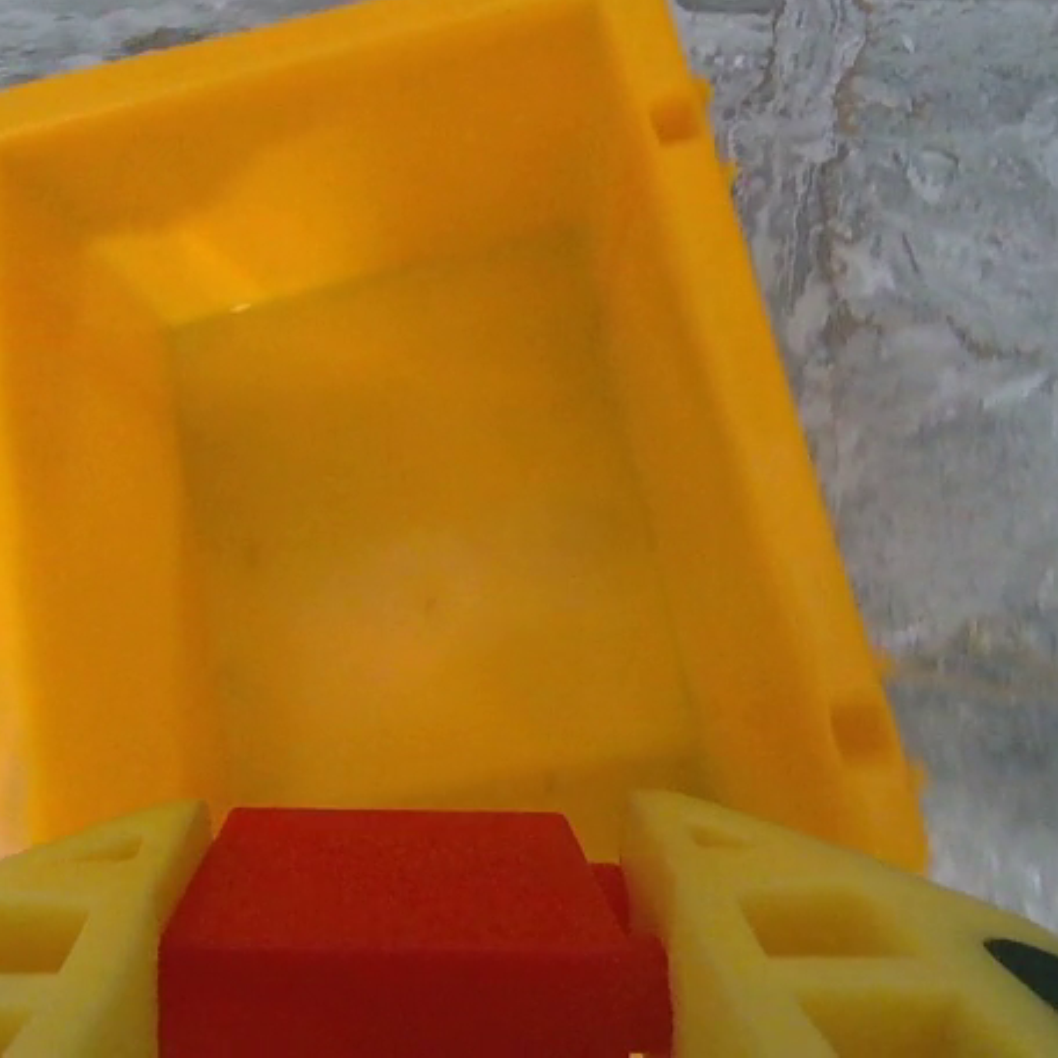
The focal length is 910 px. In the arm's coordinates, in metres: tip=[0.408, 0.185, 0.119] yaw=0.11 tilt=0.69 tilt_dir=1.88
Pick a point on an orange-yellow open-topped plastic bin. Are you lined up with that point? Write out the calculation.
Orange-yellow open-topped plastic bin: pixel (390, 483)
Where the gripper would land if lowered vertically: (412, 845)
Gap right in the picture ≈ -0.019 m
Gap up in the picture ≈ 0.064 m
Picture right, in the arm's axes = (cos(yaw), sin(yaw)) = (cos(0.11), sin(0.11)) = (0.994, 0.110)
Picture up, in the arm's axes = (-sin(yaw), cos(yaw)) = (-0.110, 0.994)
Move = gap right × picture right + gap up × picture up = -0.019 × (0.994, 0.110) + 0.064 × (-0.110, 0.994) = (-0.026, 0.062) m
Target = tip + move = (0.408, 0.185) + (-0.026, 0.062) = (0.382, 0.247) m
Distance to move = √((-0.026)² + 0.062²) = 0.067 m
Lined up (within 0.02 m)? 0.067 ≥ 0.02, so no
